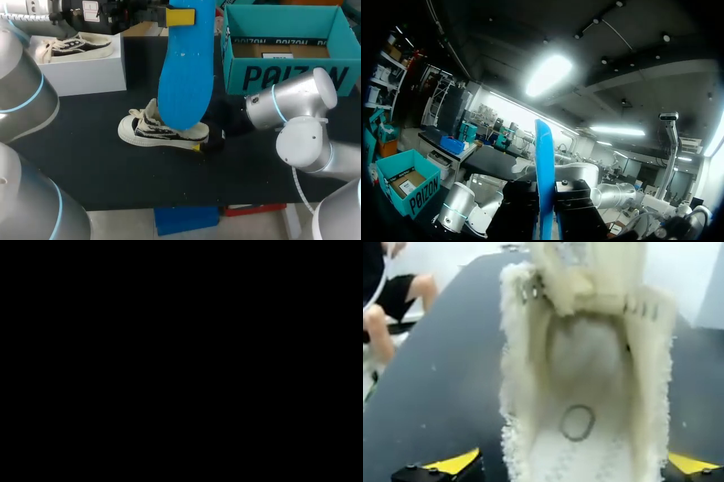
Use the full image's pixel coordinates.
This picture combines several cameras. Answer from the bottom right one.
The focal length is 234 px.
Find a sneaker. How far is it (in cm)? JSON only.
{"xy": [583, 433], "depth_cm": 14.7}
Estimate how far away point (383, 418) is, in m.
0.143
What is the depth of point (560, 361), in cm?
20.4
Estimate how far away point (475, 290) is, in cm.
34.8
